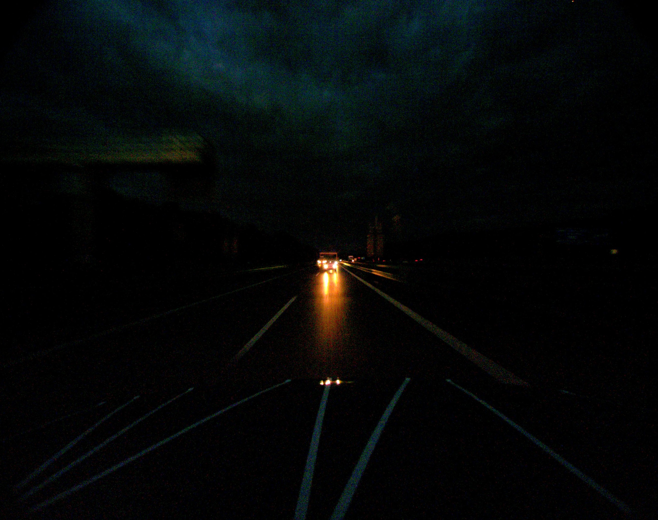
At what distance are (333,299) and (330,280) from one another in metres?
8.56

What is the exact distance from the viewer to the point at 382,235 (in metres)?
24.9

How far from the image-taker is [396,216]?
13.6m

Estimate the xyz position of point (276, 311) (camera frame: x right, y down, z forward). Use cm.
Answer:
(-175, 161, 755)

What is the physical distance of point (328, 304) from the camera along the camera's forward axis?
8.65 metres

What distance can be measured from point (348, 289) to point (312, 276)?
10736mm

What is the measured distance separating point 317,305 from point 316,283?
7590mm

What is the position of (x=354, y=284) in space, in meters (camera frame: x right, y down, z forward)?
(1.56, 1.41, 14.96)

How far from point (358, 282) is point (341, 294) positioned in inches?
209

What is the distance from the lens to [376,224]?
24.5 metres

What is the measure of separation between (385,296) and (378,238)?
1578 centimetres

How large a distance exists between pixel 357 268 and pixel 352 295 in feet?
55.3

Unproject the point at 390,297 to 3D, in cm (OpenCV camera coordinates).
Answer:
(254, 146, 979)

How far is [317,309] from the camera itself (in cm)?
776

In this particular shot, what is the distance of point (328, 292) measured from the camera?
11522mm

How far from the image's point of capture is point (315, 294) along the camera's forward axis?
431 inches

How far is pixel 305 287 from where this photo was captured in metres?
14.3

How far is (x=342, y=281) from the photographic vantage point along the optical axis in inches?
660
